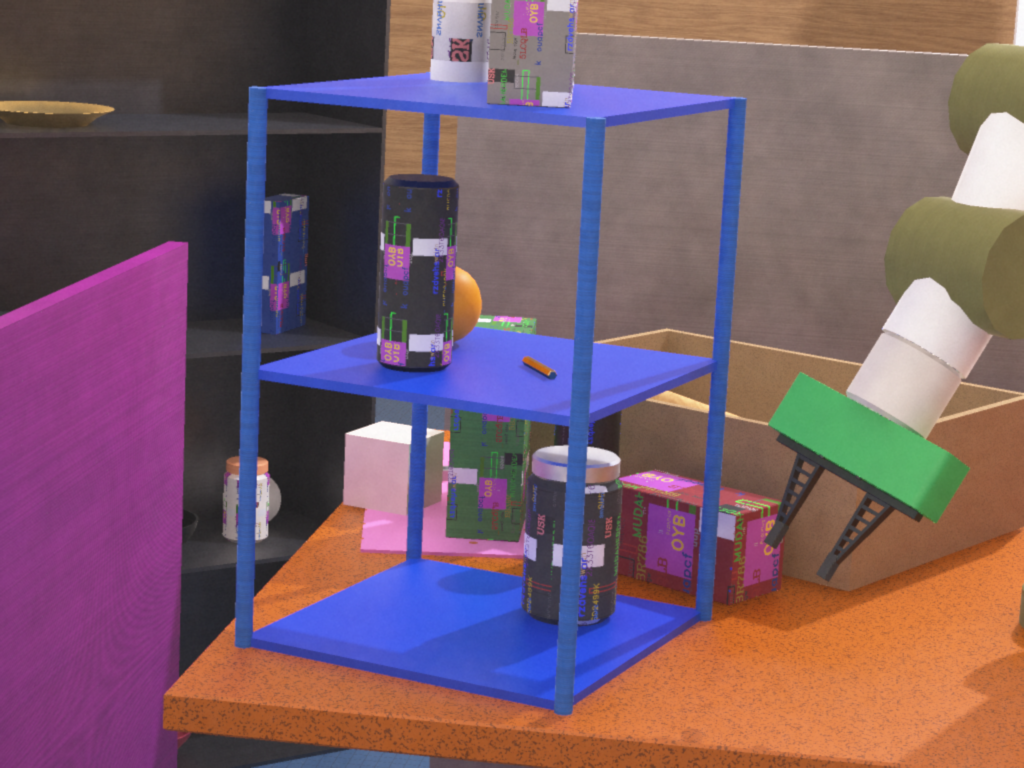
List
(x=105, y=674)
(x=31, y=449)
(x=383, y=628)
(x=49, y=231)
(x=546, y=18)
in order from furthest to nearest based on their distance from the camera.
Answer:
(x=49, y=231) > (x=105, y=674) > (x=31, y=449) > (x=383, y=628) > (x=546, y=18)

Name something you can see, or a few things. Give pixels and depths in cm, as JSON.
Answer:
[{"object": "box", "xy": [676, 534], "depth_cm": 184.1}, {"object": "jar", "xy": [551, 532], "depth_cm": 171.2}]

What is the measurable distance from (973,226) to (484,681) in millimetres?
449

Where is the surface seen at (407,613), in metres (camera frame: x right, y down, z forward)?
(-0.077, 0.170, 1.741)

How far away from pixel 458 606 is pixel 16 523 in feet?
1.388

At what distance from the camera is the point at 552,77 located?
60.68 inches

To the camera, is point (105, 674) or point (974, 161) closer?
point (974, 161)

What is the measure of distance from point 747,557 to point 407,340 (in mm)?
356

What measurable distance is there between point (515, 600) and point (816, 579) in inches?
10.33

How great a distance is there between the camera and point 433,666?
1.623 meters

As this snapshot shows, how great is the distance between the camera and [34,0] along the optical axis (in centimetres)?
296.0

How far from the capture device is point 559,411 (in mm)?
1539

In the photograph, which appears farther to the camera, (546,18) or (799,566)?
(799,566)

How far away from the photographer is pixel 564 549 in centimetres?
153.7

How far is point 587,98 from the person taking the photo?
5.367ft

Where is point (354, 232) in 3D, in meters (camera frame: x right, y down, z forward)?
(-0.209, -0.201, 3.121)

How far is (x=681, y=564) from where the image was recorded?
72.49 inches

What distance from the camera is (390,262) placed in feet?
5.351
